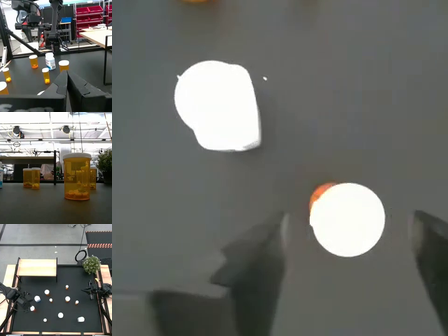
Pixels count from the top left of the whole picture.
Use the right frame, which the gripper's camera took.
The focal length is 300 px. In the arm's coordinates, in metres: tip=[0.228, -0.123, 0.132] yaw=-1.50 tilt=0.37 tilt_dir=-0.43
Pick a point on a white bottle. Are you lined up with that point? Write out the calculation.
White bottle: at (218, 106)
Going straight down, the gripper lands at: (314, 198)
Error right in the picture ≈ -0.053 m
Error up in the picture ≈ 0.051 m
Picture right, in the arm's axes = (cos(yaw), sin(yaw)) = (cos(-1.50), sin(-1.50)) = (0.071, -0.997)
Picture up, in the arm's axes = (-sin(yaw), cos(yaw)) = (0.997, 0.071)
Move = error right × picture right + error up × picture up = -0.053 × (0.071, -0.997) + 0.051 × (0.997, 0.071) = (0.047, 0.056) m
Goal = tip + move = (0.228, -0.123) + (0.047, 0.056) = (0.275, -0.067) m
Length of the move = √(0.047² + 0.056²) = 0.073 m
Lined up (within 0.02 m)? 0.073 ≥ 0.02, so no
